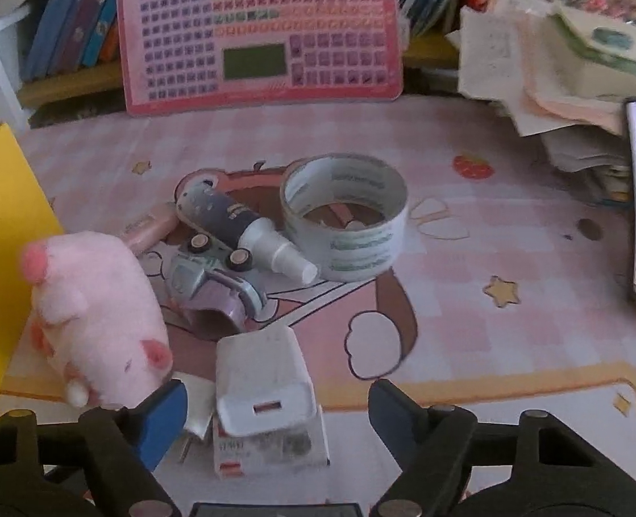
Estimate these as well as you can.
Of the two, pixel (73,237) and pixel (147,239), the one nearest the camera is pixel (73,237).
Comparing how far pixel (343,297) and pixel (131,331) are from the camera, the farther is pixel (343,297).
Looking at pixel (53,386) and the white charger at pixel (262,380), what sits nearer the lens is the white charger at pixel (262,380).
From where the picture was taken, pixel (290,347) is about 0.20 metres away.
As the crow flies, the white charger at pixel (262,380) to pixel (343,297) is 0.10 metres.
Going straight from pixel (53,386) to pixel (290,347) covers 0.16 metres.
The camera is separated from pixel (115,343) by 0.18 metres.
